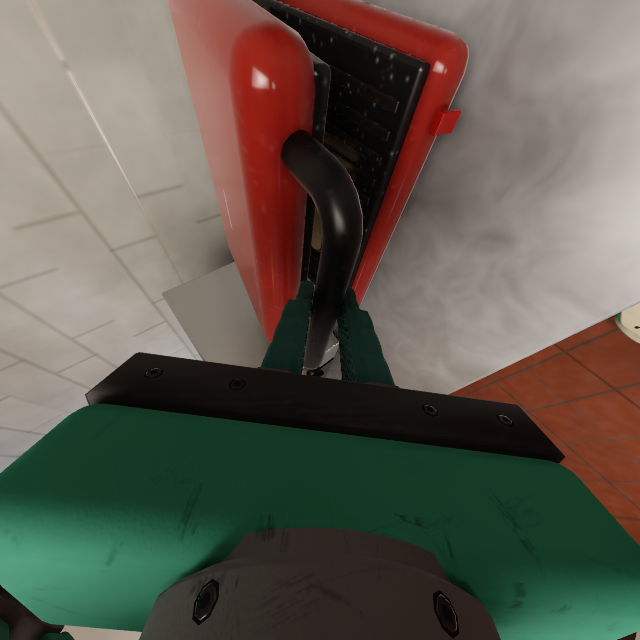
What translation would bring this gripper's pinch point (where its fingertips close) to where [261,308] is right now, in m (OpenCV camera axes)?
(-0.071, 0.007, 0.068)

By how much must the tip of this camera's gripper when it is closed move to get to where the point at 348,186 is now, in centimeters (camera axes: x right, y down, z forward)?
(0.9, -4.4, -9.2)

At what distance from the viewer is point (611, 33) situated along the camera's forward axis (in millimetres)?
128

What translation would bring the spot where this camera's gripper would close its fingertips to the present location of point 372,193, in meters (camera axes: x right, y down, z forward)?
(0.044, -0.098, 0.019)

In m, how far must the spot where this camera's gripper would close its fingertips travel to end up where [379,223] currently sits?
0.107

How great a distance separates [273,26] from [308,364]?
236 millimetres

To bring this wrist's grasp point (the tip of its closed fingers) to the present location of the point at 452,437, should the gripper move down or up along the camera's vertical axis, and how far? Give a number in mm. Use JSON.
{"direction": "down", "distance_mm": 52}

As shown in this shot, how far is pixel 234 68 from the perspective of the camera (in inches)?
4.35

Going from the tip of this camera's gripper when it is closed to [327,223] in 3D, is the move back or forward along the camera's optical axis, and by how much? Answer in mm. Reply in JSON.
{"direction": "back", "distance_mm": 86}

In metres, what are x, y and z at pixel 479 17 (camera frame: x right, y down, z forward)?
(0.105, -0.200, 0.160)

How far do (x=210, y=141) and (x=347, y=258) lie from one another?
0.666 ft

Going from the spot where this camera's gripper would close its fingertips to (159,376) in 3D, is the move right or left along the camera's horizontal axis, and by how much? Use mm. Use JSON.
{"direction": "left", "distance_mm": 51}

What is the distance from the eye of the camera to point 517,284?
0.221 meters

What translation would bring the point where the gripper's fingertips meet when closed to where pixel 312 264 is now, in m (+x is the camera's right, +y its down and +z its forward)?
(-0.016, -0.066, 0.167)

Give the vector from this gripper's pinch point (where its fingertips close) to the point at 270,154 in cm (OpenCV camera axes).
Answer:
(-3.2, -7.1, -7.4)

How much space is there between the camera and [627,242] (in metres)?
0.159

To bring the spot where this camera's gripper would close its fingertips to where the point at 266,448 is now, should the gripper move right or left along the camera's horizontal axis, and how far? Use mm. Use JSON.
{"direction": "left", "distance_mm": 17}

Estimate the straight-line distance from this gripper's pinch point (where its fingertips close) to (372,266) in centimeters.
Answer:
12.4

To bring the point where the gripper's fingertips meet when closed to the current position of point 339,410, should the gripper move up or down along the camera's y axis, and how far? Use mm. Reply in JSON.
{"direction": "down", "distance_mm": 45}

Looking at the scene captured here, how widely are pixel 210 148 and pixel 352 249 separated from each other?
8.56 inches
